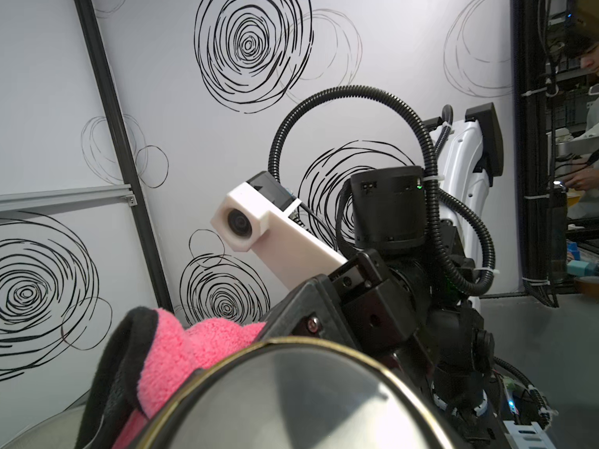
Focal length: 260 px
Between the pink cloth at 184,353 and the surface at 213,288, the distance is 77.6 cm.
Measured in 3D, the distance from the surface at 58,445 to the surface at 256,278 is 49.0 cm.
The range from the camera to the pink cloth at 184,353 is 10.0 cm.
